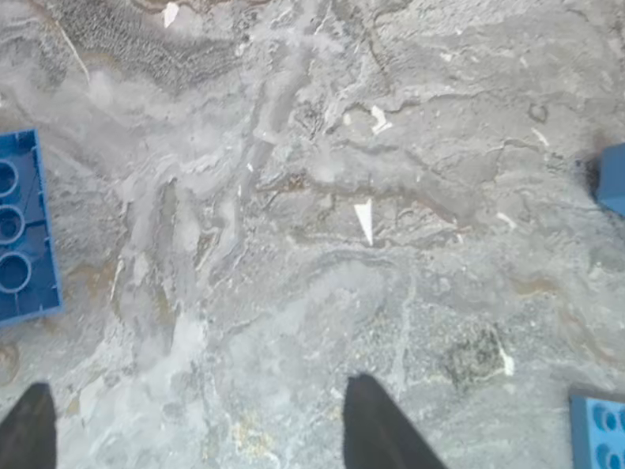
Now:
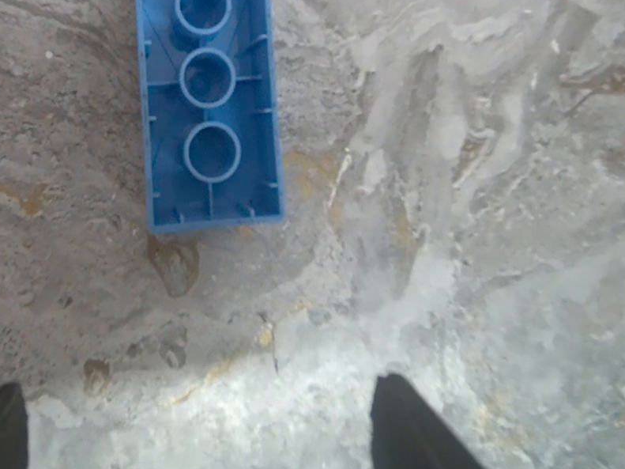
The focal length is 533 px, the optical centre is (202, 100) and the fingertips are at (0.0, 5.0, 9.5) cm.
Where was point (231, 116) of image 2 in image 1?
[25, 246]
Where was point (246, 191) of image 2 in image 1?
[39, 295]
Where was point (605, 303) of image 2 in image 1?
[309, 332]
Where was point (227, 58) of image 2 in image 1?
[19, 209]
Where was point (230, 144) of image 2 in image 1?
[24, 265]
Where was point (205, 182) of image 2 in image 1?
[10, 293]
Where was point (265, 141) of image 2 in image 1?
[48, 258]
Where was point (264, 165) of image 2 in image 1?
[48, 275]
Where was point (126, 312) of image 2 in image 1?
out of view
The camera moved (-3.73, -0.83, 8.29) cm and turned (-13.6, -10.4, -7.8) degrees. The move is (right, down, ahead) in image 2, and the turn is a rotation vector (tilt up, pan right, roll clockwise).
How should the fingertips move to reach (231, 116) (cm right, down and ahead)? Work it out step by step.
Match in image 1: (25, 246)
Lens distortion: small
Corrected for the turn = (25, 246) rotated by (13.6, 10.4, 7.8) degrees = (123, 96)
Shift in x = 123 - 231 = -108 px
Pixels from centre = 123 - 202 = -79 px
Depth = (focal length * move right - pixels from centre * move ahead) / shift = (533 * (-3.73) - (-79) * 8.29) / (-108) = (-1988.09 - (-654.91)) / (-108) = -1333.18 / (-108) = 12.3 cm
Right of the camera = (x - centre x) * depth / focal length = (231 - 202) * 12.3 / 533 = 0.7 cm
Down from the camera = (y - centre y) * depth / focal length = (116 - 100) * 12.3 / 533 = 0.4 cm
From the fingertips = (right, down, depth) - fingertips = (0.7, 0.4, 12.3) - (0.0, 5.0, 9.5) = (0.7, -4.6, 2.8) cm
Is that point where the fingertips would close? no
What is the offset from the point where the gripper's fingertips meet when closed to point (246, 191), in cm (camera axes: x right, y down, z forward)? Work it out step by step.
Match in image 1: (39, 295)
Lens distortion: small
Corrected for the turn = (39, 295) rotated by (13.6, 10.4, 7.8) degrees = (132, 141)
Shift in x = 132 - 246 = -114 px
Pixels from centre = 132 - 202 = -70 px
Depth = (focal length * move right - pixels from centre * move ahead) / shift = (533 * (-3.73) - (-70) * 8.29) / (-114) = (-1988.09 - (-580.3)) / (-114) = -1407.79 / (-114) = 12.3 cm
Right of the camera = (x - centre x) * depth / focal length = (246 - 202) * 12.3 / 533 = 1.0 cm
Down from the camera = (y - centre y) * depth / focal length = (191 - 100) * 12.3 / 533 = 2.1 cm
From the fingertips = (right, down, depth) - fingertips = (1.0, 2.1, 12.3) - (0.0, 5.0, 9.5) = (1.0, -2.9, 2.8) cm
Is that point where the fingertips would close? no
